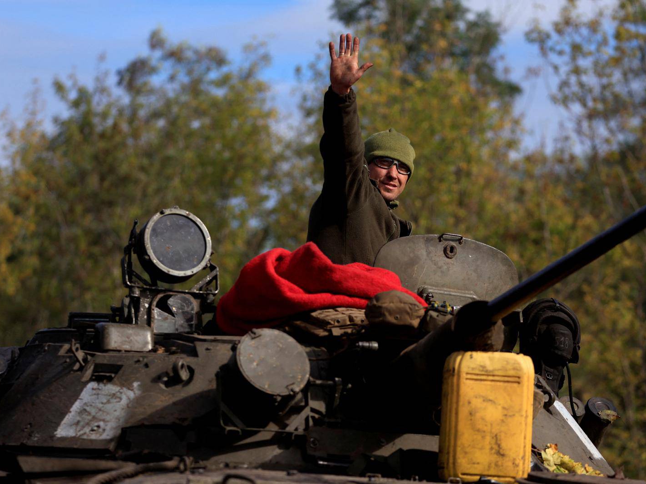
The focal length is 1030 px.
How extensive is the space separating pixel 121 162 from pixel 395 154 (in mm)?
25711

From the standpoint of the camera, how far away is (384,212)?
22.7 feet

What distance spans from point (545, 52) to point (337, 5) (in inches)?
702

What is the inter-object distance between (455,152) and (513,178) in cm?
488

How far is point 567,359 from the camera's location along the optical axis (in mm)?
6705

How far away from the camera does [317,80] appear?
32.8 metres

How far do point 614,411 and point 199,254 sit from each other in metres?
3.04

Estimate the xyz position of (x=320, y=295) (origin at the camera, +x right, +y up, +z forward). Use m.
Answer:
(-0.02, -0.29, 5.70)

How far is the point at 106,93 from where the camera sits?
3421 centimetres

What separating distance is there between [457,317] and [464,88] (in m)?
26.7

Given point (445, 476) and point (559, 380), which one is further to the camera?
point (559, 380)

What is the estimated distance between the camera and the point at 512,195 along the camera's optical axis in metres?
32.2

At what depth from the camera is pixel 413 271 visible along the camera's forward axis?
6482mm

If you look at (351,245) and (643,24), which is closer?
(351,245)

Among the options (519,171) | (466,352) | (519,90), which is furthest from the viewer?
(519,90)

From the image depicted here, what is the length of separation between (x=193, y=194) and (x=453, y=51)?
41.0ft

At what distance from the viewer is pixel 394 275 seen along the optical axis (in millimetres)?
6039

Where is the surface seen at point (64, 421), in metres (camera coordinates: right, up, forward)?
(-1.30, -0.90, 5.16)

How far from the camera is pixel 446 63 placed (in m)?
34.7

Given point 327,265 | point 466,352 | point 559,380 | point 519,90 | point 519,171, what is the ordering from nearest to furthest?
point 466,352, point 327,265, point 559,380, point 519,171, point 519,90

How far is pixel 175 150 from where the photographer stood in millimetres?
34245

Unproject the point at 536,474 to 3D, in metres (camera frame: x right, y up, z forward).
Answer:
(1.00, -1.09, 4.80)

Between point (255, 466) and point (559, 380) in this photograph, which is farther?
point (559, 380)
